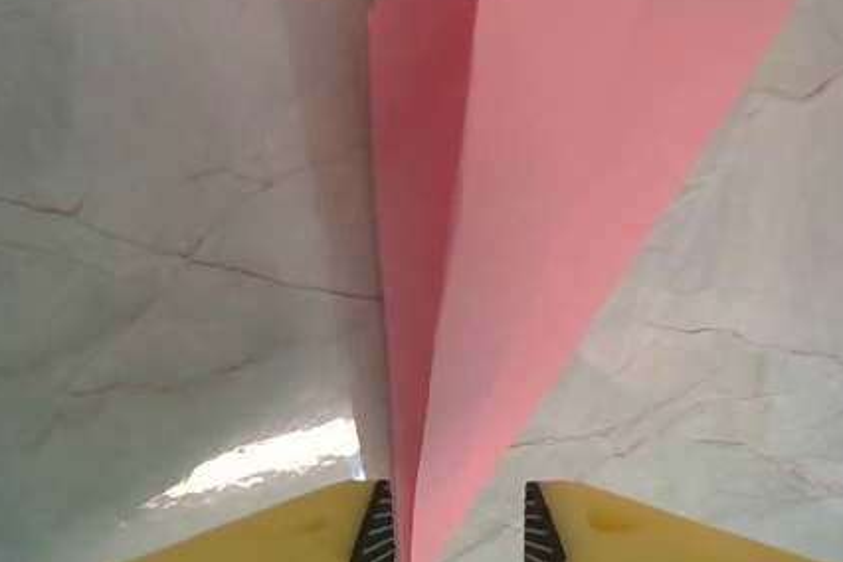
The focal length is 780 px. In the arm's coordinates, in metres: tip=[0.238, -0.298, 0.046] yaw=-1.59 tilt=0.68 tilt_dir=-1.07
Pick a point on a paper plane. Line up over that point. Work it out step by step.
Paper plane: pixel (582, 44)
Spot straight below the gripper: (344, 438)
Offset right in the image ≈ 0.045 m
Offset up in the image ≈ 0.060 m
Image right, in the arm's axes = (cos(yaw), sin(yaw)) = (cos(-1.59), sin(-1.59)) = (-0.019, -1.000)
Image up, in the arm's axes = (-sin(yaw), cos(yaw)) = (1.000, -0.019)
Move = offset right × image right + offset up × image up = 0.045 × (-0.019, -1.000) + 0.060 × (1.000, -0.019) = (0.059, -0.046) m
Goal = tip + move = (0.238, -0.298) + (0.059, -0.046) = (0.297, -0.344) m
Distance to move = √(0.059² + (-0.046)²) = 0.075 m
Lined up to begin with (within 0.02 m)? 0.075 ≥ 0.02, so no
